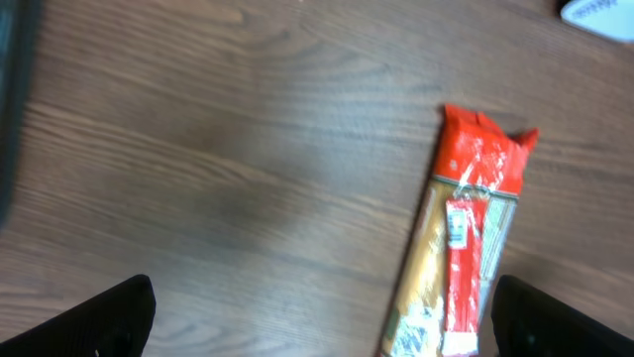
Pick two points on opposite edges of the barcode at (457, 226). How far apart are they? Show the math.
Real span ≈ 3.4 cm
Opposite edges: (457, 209), (457, 248)
Span in pixels = 248 - 209 = 39 px
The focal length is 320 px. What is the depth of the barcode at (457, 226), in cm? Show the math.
Depth = focal length · real span / span in pixels = 320 · 3.4 / 39 = 27.9 cm
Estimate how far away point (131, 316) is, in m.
0.084
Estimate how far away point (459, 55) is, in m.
0.294
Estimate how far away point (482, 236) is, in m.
0.286
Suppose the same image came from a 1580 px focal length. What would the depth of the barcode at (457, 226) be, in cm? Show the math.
Depth = focal length · real span / span in pixels = 1580 · 3.4 / 39 = 137.7 cm
